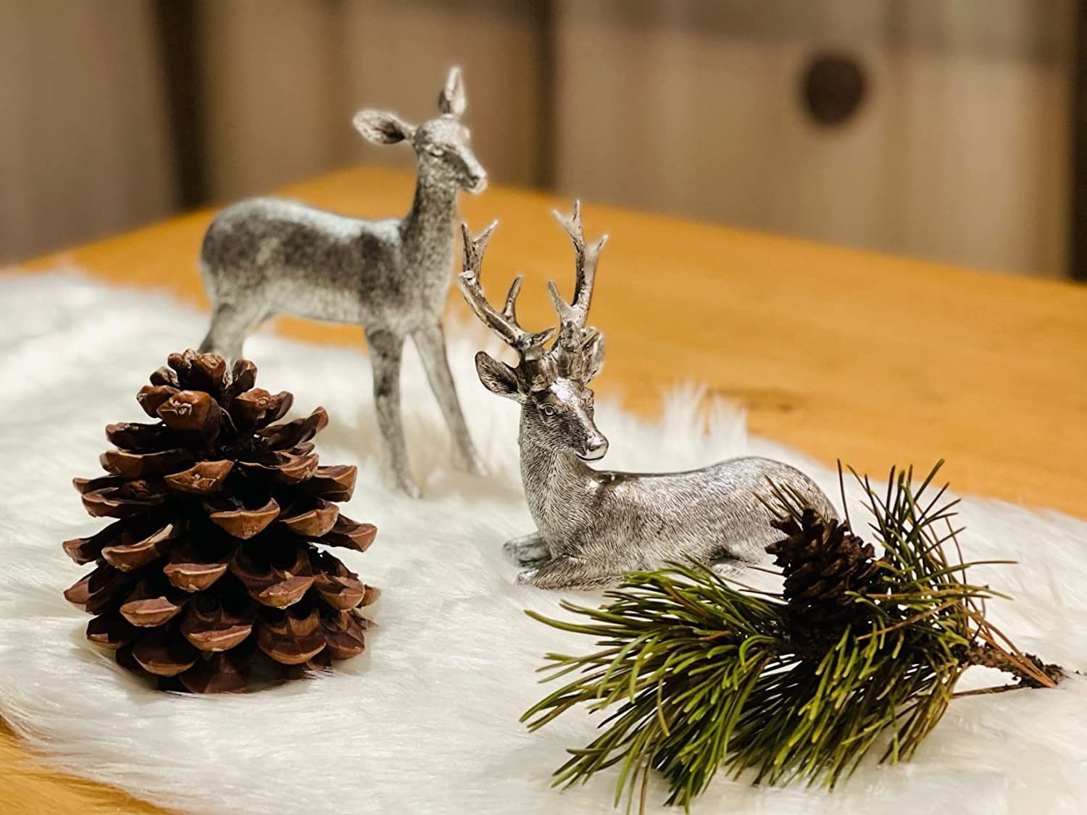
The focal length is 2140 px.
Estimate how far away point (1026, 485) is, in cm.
79.7
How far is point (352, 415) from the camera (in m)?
0.838
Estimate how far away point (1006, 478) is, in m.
0.804
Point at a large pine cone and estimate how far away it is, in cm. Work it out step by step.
Location: (217, 534)
Endpoints: (188, 351), (243, 684)
Size in the image = √((243 − 188)² + (684 − 351)²) = 338 px
Physical size ≈ 10.0 cm
Depth = focal length × physical size / size in the image = 2140 × 10.0 / 338 = 63.3 cm
